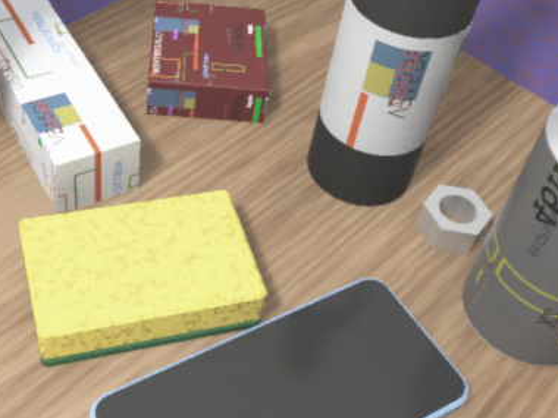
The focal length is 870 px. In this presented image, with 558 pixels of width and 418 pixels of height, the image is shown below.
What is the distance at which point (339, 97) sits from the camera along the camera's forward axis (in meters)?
0.440

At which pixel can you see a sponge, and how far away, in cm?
[138, 276], 39.5 cm

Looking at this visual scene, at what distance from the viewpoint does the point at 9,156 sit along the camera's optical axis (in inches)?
18.40

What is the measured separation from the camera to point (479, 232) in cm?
45.8

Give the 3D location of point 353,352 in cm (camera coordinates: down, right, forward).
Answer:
(6.6, 3.4, 40.8)

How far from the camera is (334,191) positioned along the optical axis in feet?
1.574

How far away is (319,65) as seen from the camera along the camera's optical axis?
55.7 cm

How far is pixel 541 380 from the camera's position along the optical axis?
1.392 ft

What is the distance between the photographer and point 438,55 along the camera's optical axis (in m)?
0.407

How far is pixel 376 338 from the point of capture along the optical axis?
416 mm

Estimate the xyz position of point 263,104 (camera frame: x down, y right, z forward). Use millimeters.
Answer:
(-60, -9, 502)
